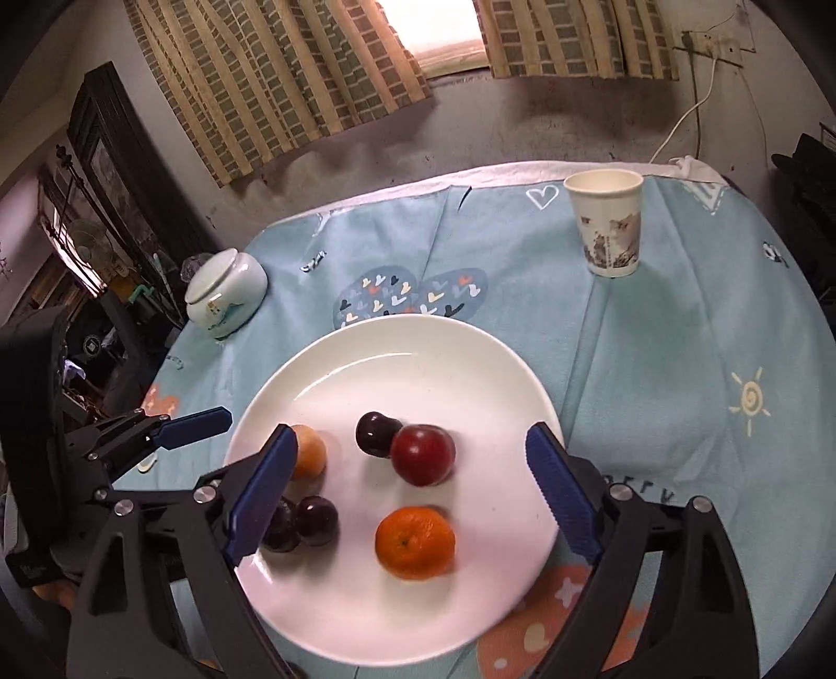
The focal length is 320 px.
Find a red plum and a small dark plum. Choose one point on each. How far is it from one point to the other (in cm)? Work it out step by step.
Red plum: at (422, 454), depth ≈ 17.8 cm
Small dark plum: at (375, 428), depth ≈ 20.7 cm
Difference across the image ≈ 3.1 cm
Depth difference = 20.7 - 17.8 = 2.9 cm
Total distance = √(difference across the image² + depth difference²) = √(3.1² + 2.9²) = 4.2 cm
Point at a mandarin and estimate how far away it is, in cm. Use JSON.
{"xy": [415, 542], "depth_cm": 14.1}
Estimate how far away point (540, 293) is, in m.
0.260
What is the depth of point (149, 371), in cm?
150.4
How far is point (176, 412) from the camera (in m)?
0.349
